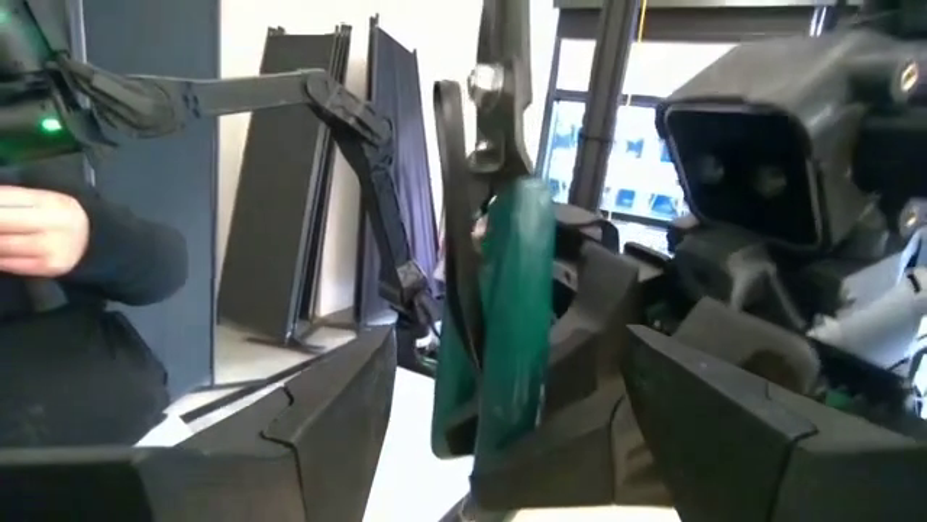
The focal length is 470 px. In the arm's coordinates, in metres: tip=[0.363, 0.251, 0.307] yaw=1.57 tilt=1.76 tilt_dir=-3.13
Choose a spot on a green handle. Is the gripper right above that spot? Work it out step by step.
Green handle: at (500, 319)
Spot straight below the gripper: (498, 480)
Error right in the image ≈ -0.004 m
Error up in the image ≈ 0.012 m
Image right, in the arm's axes = (cos(yaw), sin(yaw)) = (cos(1.57), sin(1.57)) = (0.001, 1.000)
Image up, in the arm's axes = (-sin(yaw), cos(yaw)) = (-1.000, 0.001)
Move = error right · image right + error up · image up = -0.004 · (0.001, 1.000) + 0.012 · (-1.000, 0.001) = (-0.012, -0.004) m
Goal = tip + move = (0.363, 0.251) + (-0.012, -0.004) = (0.351, 0.247) m
Length of the move = √((-0.012)² + (-0.004)²) = 0.013 m
Lined up (within 0.02 m)? 0.013 < 0.02, so yes
